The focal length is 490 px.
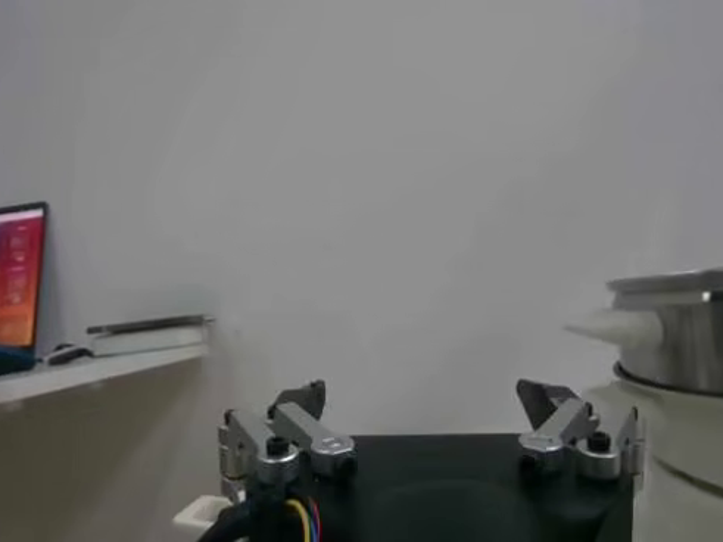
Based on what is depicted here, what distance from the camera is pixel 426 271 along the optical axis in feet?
2.218

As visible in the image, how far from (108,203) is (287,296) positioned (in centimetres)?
30.2

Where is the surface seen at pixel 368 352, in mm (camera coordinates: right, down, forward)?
(12, 115, 685)

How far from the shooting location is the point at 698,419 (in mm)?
273

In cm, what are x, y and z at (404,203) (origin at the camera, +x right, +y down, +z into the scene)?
(6.1, -9.4, 68.2)

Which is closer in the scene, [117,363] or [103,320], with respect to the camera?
[117,363]

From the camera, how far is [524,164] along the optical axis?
662 millimetres

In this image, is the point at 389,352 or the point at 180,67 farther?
the point at 180,67

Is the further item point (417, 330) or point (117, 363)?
point (417, 330)

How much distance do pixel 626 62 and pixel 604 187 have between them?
17.6cm

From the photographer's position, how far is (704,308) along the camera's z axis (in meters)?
0.268

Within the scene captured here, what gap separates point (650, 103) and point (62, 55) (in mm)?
856

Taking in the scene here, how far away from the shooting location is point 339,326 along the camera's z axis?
27.19 inches

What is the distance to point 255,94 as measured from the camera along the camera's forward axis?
71.6 centimetres

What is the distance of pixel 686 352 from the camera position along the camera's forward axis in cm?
27.7

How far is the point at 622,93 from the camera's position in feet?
2.123

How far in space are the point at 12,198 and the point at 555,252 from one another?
2.625 feet

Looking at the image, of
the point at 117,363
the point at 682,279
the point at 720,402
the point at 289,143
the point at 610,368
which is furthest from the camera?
the point at 289,143

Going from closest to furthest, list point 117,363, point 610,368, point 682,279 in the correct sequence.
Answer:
point 682,279, point 117,363, point 610,368

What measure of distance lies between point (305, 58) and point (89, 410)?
60.5cm

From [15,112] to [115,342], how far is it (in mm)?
405

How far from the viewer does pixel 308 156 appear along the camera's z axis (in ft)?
2.305

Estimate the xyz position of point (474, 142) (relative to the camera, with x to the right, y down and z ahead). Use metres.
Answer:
(0.159, -0.180, 0.672)
